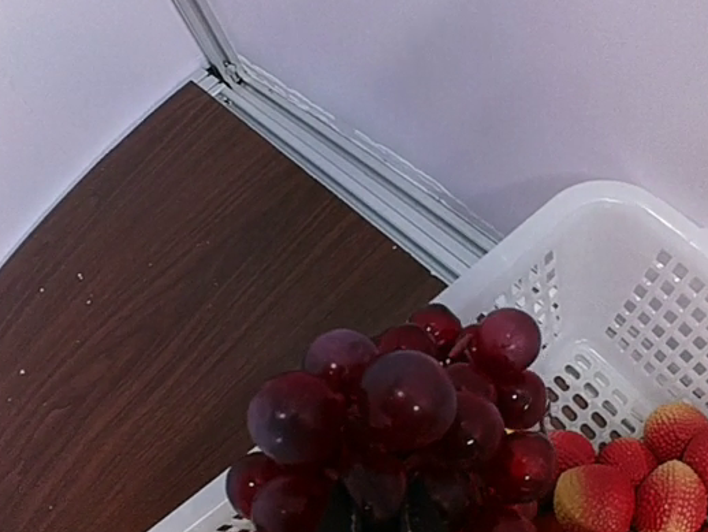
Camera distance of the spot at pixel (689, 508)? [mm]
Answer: 137 mm
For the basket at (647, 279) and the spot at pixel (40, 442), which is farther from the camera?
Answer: The spot at pixel (40, 442)
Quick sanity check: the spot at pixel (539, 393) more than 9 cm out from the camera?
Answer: Yes
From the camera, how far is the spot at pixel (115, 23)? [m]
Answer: 0.407 m
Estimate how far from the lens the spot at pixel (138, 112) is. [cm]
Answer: 49.1 cm
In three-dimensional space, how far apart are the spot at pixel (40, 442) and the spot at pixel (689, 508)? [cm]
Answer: 45.3 cm
